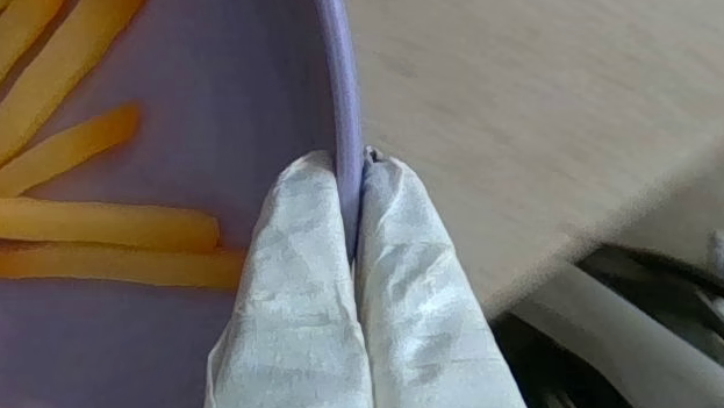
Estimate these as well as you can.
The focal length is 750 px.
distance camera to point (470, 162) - 25.7cm
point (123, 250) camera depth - 17.3cm
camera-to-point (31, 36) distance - 17.0cm
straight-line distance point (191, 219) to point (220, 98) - 2.8cm
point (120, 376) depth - 18.3cm
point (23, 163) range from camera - 17.7cm
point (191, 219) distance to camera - 16.8cm
